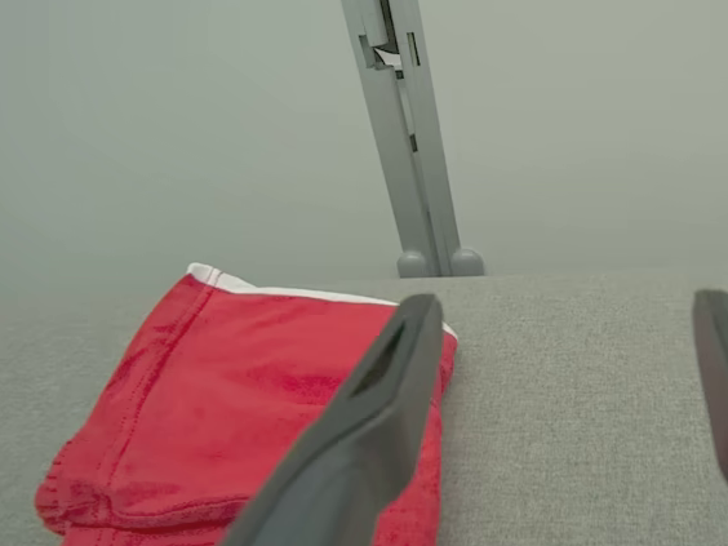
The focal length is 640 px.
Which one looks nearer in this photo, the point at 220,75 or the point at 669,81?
the point at 669,81

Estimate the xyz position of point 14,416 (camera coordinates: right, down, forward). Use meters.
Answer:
(-0.197, 0.083, 0.433)

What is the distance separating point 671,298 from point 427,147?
424mm

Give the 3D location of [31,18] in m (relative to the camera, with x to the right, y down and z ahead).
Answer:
(-0.373, -0.293, 0.842)

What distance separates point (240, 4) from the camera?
74.9 centimetres

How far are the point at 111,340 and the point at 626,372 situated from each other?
0.351 m

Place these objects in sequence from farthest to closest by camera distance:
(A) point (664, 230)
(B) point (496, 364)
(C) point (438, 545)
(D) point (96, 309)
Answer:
1. (A) point (664, 230)
2. (D) point (96, 309)
3. (B) point (496, 364)
4. (C) point (438, 545)

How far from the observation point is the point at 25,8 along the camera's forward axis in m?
0.836

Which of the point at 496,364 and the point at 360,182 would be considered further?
the point at 360,182

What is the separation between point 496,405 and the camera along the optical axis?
331 millimetres

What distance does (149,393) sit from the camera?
0.327m

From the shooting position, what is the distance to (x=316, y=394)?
317mm

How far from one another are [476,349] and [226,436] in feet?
0.492

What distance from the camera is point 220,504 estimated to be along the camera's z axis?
26.0 cm

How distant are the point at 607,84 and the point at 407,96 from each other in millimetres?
225

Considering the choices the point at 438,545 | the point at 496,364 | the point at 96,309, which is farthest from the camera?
the point at 96,309

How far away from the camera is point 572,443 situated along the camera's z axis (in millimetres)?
293

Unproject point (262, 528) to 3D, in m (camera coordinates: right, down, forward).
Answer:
(-0.010, 0.027, 0.074)

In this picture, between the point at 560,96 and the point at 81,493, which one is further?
the point at 560,96

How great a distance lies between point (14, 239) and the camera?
1.022 meters

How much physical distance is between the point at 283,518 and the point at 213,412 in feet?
0.794

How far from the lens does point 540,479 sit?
0.281 metres

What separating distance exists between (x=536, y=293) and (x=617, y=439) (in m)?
0.164
